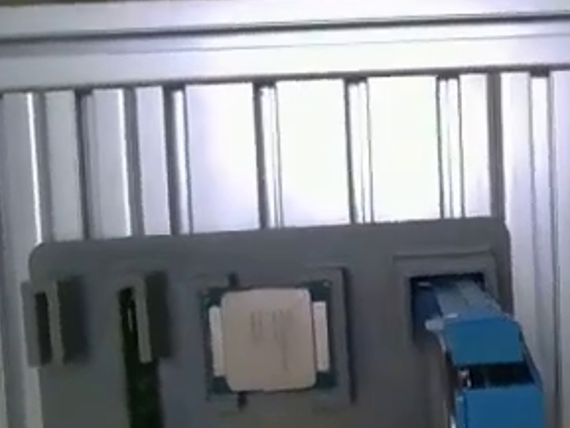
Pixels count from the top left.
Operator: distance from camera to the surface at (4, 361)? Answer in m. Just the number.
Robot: 0.363
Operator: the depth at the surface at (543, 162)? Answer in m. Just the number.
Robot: 0.322
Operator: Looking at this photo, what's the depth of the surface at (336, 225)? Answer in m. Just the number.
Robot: 0.331
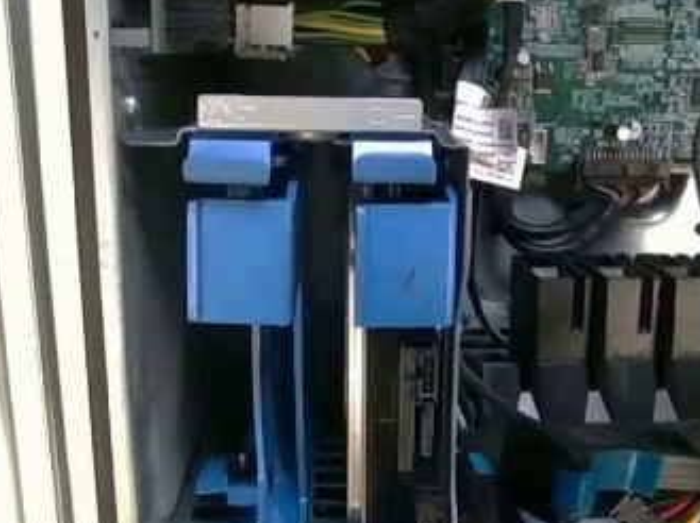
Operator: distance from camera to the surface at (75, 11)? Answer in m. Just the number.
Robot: 0.149
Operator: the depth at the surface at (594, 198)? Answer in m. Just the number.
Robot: 0.309
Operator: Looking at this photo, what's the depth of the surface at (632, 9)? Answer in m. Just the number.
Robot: 0.296
